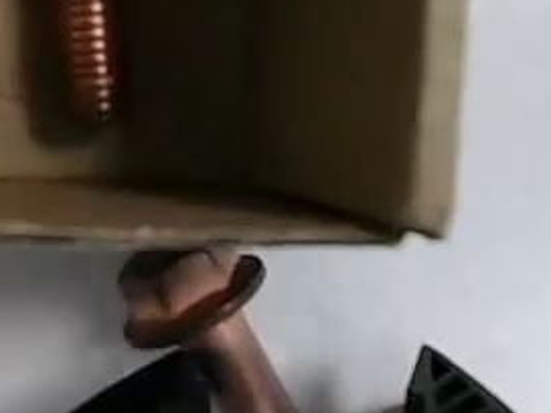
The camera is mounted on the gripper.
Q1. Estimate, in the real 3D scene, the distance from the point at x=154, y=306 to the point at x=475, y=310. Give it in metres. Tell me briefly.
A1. From the point at x=154, y=306 to the point at x=475, y=310 it is 0.053 metres.

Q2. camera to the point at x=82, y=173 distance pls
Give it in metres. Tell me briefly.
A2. Relative to the camera, the point at x=82, y=173 sits at a depth of 0.131 metres.

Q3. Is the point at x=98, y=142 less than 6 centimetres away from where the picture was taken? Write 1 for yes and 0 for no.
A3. 0

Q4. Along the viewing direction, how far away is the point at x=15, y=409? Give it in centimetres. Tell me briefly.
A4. Along the camera's viewing axis, the point at x=15, y=409 is 13.3 centimetres out.

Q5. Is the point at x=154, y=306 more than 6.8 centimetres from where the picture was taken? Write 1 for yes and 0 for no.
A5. 1

